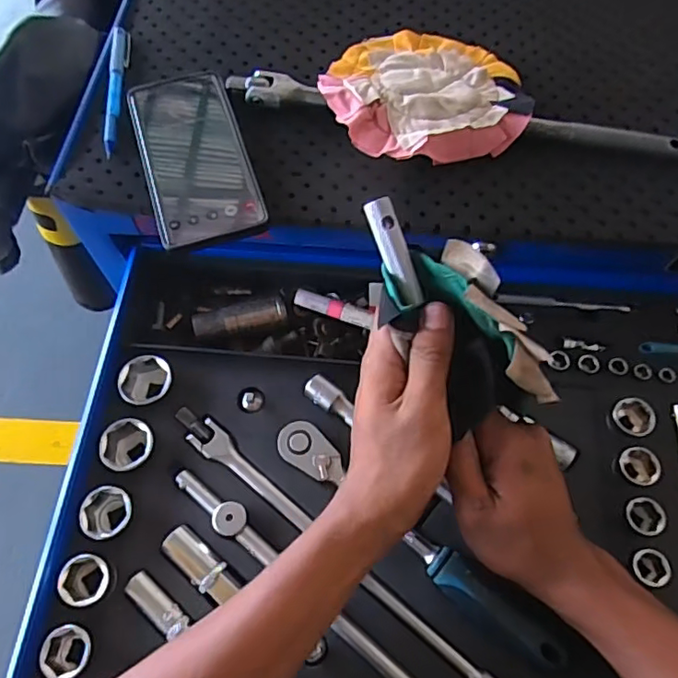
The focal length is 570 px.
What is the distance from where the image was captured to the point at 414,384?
1.069 ft

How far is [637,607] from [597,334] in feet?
0.693

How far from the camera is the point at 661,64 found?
468 mm

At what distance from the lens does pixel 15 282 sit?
59.72 inches

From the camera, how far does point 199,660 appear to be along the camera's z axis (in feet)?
0.946

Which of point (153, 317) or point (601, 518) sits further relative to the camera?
point (153, 317)

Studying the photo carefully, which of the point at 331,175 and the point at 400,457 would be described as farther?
the point at 331,175

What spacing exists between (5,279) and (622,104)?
1.545 meters

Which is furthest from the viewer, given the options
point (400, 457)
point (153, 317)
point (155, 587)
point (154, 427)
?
point (153, 317)

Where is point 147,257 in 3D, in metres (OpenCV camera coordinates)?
(-0.165, -0.070, 0.493)

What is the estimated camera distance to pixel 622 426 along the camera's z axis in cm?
42.2

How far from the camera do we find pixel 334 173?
43.8 cm

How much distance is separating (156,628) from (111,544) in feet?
0.208

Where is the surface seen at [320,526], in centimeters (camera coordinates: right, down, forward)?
(-1.1, 10.7, 32.7)

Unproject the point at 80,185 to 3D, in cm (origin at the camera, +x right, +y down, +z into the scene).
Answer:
(-19.6, -11.6, 43.2)

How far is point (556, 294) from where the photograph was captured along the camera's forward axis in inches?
17.96

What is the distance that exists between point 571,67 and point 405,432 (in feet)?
1.159

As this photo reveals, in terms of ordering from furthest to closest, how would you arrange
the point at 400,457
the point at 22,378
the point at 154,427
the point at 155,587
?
the point at 22,378 > the point at 154,427 > the point at 155,587 > the point at 400,457

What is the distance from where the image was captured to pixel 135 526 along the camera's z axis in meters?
0.400

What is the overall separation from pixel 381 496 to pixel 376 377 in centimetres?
6.8

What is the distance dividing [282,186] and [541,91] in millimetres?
227

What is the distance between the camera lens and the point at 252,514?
0.408 meters

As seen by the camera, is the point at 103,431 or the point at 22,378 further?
the point at 22,378
